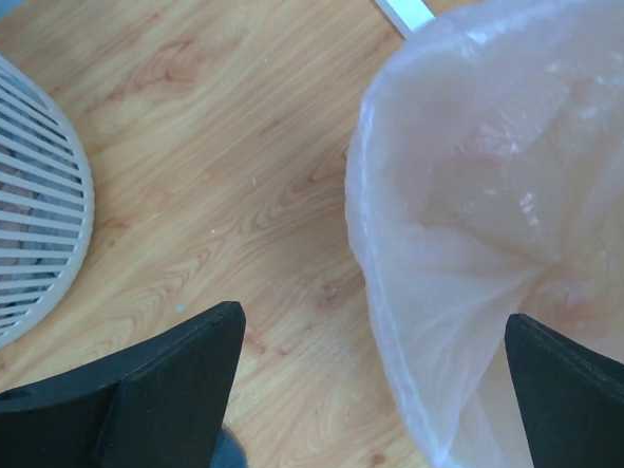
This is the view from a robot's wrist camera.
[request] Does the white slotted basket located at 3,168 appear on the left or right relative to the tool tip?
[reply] left
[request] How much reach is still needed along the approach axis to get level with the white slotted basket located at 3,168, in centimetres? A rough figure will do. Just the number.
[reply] 16
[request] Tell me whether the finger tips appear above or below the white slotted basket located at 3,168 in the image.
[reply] below
